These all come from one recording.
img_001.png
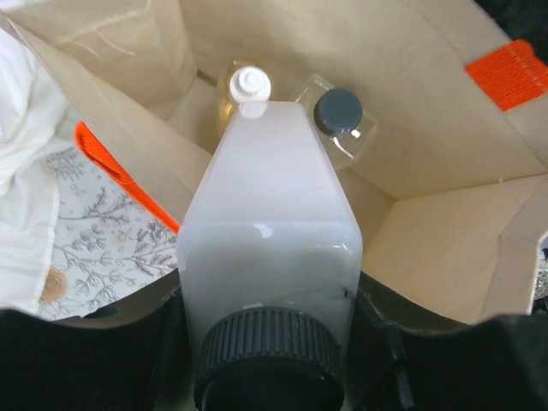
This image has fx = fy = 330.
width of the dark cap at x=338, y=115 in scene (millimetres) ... 36
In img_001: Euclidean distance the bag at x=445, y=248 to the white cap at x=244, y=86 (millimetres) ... 210
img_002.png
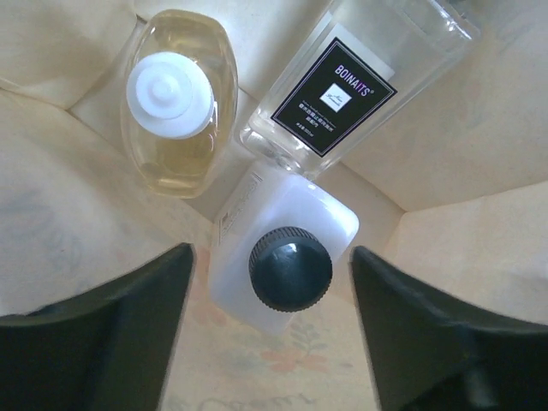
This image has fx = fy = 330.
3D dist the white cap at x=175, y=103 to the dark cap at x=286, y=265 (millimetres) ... 74
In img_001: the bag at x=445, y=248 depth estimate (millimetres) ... 279
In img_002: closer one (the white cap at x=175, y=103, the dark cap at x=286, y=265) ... white cap
